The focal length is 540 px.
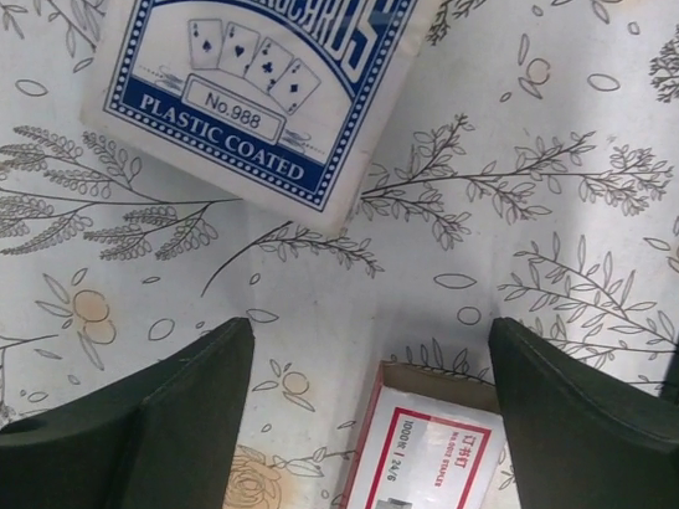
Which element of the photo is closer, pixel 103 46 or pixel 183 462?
pixel 183 462

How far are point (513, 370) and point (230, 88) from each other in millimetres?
91

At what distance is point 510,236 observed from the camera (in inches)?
5.55

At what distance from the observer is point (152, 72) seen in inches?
4.76

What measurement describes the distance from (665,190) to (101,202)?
152mm

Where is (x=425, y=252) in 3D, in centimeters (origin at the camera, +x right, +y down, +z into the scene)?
(2.4, 0.0, 14.5)

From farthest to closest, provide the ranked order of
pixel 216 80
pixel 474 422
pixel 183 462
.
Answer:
pixel 474 422
pixel 216 80
pixel 183 462

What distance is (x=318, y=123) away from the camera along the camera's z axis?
11.9 centimetres

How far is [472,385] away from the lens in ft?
0.492

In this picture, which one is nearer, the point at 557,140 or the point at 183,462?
the point at 183,462

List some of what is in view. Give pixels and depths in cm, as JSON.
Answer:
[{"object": "red-and-white staple box", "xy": [418, 473], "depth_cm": 14.7}, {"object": "blue playing-card box", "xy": [263, 63], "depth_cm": 11.7}]

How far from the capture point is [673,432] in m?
0.064

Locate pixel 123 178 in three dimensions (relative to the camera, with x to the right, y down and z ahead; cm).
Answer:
(-5.8, -2.1, 14.9)

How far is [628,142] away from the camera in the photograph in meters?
0.130

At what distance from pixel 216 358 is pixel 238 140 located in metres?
0.048

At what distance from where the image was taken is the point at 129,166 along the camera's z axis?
0.148m

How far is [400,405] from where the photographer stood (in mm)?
142

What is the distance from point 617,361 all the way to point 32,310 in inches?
6.78
